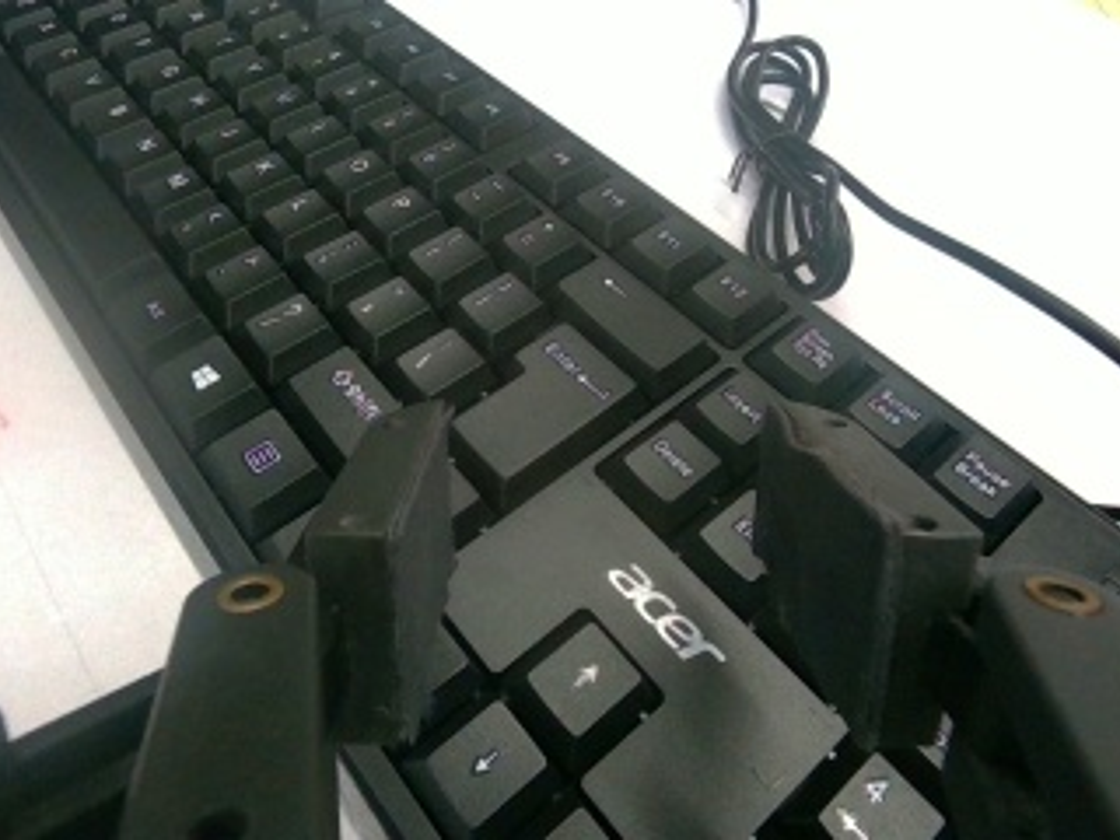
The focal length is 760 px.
Measure the width of the key seen at x=558, y=411 from the image. Reply in plain English. To fit around the key seen at x=558, y=411, the fingers should spread 2.0 centimetres.
need distance the keyboard seen at x=334, y=243 to the key seen at x=558, y=411
Reply in plain English. The 3D distance between the keyboard seen at x=334, y=243 and the key seen at x=558, y=411 comes to 6.7 centimetres.
Which is further off, the keyboard seen at x=334, y=243 or the key seen at x=558, y=411? Reply in plain English. Of the keyboard seen at x=334, y=243 and the key seen at x=558, y=411, the more distant from the viewpoint is the keyboard.
